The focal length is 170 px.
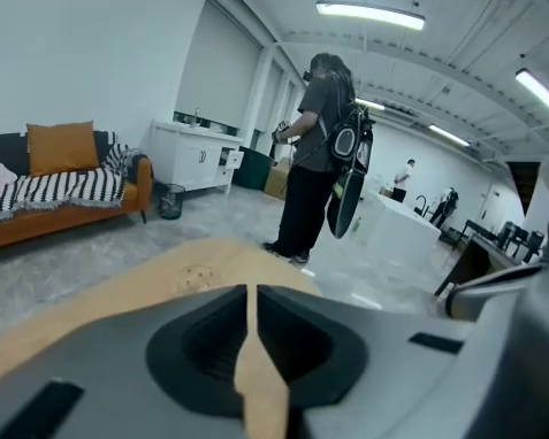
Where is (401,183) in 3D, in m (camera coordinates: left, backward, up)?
(-3.203, -3.868, 0.837)

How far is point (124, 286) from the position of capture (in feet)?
0.994

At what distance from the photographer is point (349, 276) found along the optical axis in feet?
4.704

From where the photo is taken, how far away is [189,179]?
1.567m

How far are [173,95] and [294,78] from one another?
131.84 inches

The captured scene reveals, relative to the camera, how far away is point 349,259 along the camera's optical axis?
170.1 cm

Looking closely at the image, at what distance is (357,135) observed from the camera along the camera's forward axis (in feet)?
2.722

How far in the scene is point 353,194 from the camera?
38.19 inches

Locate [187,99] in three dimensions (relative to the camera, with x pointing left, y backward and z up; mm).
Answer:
(1030, -1628, 1440)

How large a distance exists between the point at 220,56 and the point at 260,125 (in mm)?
1763

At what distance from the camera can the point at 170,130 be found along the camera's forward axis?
1238mm

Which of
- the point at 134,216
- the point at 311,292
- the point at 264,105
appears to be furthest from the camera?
the point at 264,105

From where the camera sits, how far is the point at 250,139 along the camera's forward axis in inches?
118.48

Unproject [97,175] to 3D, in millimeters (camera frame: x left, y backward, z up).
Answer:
(1168, -786, 268)

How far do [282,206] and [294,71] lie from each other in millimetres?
3333

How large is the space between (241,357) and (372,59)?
3.980 metres

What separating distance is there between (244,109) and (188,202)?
2.079 meters

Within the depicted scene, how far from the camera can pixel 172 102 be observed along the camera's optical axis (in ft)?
4.520

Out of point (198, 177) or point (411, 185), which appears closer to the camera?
point (198, 177)

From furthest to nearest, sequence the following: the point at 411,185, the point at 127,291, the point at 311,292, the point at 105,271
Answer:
1. the point at 411,185
2. the point at 105,271
3. the point at 311,292
4. the point at 127,291

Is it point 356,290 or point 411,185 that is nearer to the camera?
point 356,290

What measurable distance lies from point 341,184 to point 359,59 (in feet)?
10.575

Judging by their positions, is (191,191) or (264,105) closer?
(191,191)
